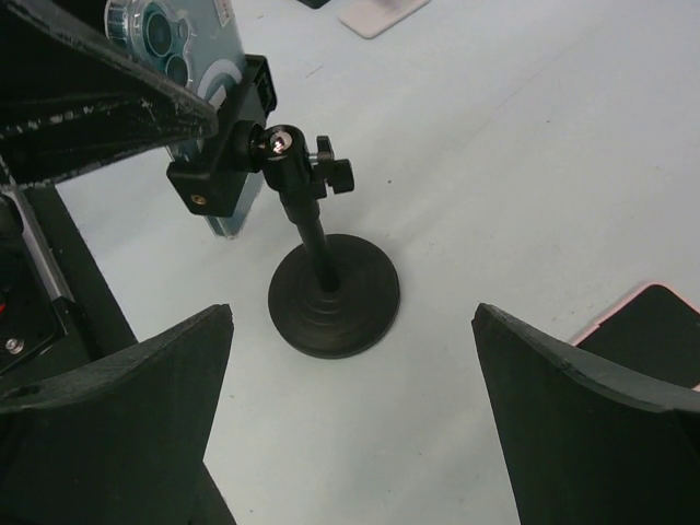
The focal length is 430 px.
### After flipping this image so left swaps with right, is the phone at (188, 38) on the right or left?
right

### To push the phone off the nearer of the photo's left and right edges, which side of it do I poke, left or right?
right

